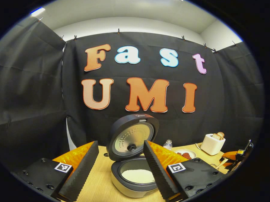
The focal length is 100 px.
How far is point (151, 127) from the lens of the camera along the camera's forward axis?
373mm

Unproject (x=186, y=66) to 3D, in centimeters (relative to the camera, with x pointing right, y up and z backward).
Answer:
(50.9, 37.6, -79.2)

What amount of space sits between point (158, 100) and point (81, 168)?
2.522 ft

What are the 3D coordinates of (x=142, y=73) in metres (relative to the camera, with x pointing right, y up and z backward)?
(0.071, 0.265, -0.784)

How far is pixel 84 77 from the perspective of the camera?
77.8cm

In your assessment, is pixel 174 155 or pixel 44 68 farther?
pixel 44 68

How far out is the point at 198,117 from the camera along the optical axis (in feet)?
2.628

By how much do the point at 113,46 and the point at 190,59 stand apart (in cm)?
79.4

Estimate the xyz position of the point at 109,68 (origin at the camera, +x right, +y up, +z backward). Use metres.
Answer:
(-0.218, 0.324, -0.779)

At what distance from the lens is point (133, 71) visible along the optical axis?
78.3 cm

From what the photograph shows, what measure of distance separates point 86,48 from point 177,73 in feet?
3.099

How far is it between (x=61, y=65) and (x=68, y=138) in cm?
90.9

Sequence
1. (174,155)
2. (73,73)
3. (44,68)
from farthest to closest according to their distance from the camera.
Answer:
1. (73,73)
2. (44,68)
3. (174,155)

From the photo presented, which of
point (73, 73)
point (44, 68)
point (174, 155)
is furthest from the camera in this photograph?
point (73, 73)

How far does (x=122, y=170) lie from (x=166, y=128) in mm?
587

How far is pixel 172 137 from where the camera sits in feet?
2.617

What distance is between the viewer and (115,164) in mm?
322

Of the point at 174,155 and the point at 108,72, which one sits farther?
the point at 108,72

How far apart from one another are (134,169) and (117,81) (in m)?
0.719

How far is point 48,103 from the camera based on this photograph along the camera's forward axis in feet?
1.838

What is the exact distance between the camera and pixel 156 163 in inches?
3.29

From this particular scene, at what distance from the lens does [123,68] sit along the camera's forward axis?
781mm

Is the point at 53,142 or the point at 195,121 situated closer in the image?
the point at 53,142
